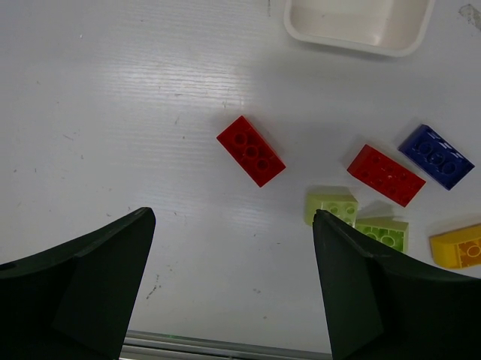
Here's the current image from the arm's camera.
Question: From the camera, which is not to the left of the other, the yellow lego near (456, 249) or the red lego near (241, 139)?
Answer: The yellow lego

Question: If the arm was aimed at the dark blue brick near (431, 153) but stopped at the red lego near (241, 139), on which side of its target did it miss, left or right?
Answer: Left

